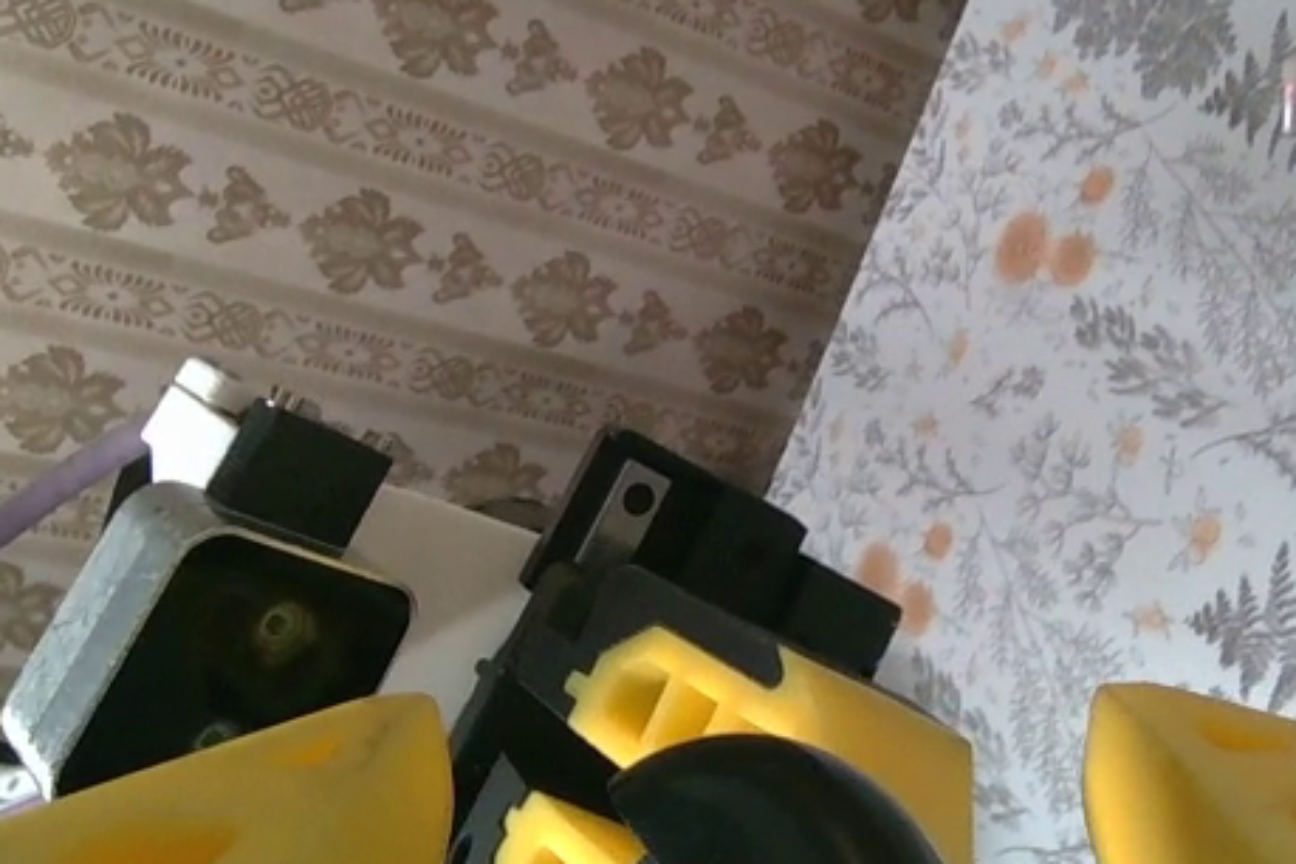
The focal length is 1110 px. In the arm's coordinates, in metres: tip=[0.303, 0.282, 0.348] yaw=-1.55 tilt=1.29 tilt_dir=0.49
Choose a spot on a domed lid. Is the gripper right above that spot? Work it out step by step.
Domed lid: at (775, 854)
Going straight down, the gripper lands at: (896, 755)
Offset right in the image ≈ -0.008 m
Offset up in the image ≈ -0.008 m
Image right, in the arm's axes = (cos(yaw), sin(yaw)) = (cos(-1.55), sin(-1.55)) = (0.021, -1.000)
Image up, in the arm's axes = (-sin(yaw), cos(yaw)) = (1.000, 0.021)
Move = offset right × image right + offset up × image up = -0.008 × (0.021, -1.000) + (-0.008) × (1.000, 0.021) = (-0.008, 0.008) m
Goal = tip + move = (0.303, 0.282) + (-0.008, 0.008) = (0.295, 0.290) m
Length of the move = √((-0.008)² + 0.008²) = 0.011 m
Lined up (within 0.02 m)? 0.011 < 0.02, so yes
